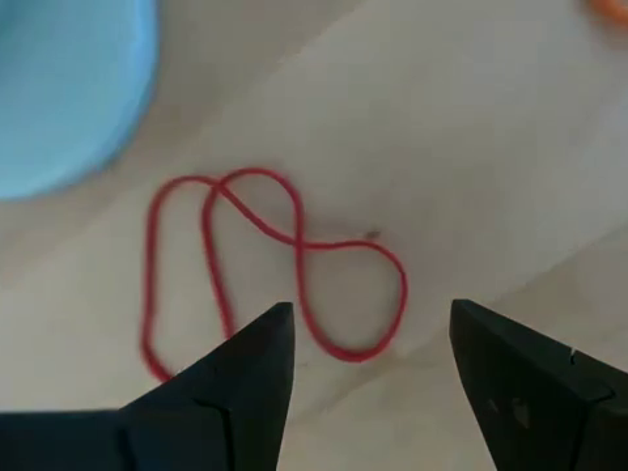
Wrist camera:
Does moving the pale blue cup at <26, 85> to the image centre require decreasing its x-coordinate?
No

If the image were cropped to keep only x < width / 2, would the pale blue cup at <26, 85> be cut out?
No

